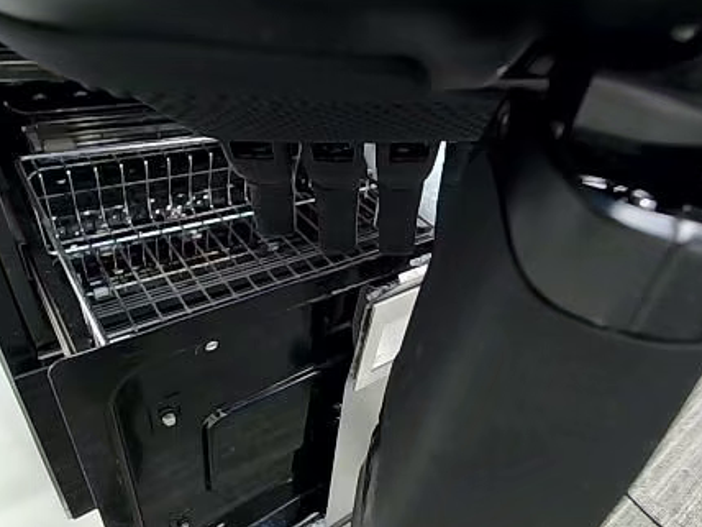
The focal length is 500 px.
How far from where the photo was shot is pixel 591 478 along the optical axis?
73 mm

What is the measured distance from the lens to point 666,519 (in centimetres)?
82.5

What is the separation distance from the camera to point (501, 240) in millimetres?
62

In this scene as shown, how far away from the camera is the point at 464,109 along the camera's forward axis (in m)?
0.071

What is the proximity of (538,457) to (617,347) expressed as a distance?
0.022m

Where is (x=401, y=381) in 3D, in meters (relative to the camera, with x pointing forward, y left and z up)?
(0.089, -0.009, -0.021)

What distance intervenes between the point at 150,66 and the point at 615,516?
992 mm

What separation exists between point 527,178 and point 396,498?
0.063 meters

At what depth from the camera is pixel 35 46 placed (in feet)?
0.181

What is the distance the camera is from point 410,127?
7.7 centimetres

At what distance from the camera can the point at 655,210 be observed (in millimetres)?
54

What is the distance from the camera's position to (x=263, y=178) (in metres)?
0.132

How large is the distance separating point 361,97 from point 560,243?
0.102 feet

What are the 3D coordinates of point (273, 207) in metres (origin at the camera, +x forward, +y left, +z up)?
(0.145, 0.022, 0.016)

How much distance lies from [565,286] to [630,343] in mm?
11

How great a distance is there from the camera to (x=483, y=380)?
70 millimetres

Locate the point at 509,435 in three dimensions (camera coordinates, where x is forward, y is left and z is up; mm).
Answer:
(73, -23, -25)

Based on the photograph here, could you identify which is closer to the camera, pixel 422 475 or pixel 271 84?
pixel 271 84

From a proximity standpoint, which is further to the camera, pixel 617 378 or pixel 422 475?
pixel 422 475

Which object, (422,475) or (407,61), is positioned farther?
(422,475)

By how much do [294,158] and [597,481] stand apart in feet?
0.334
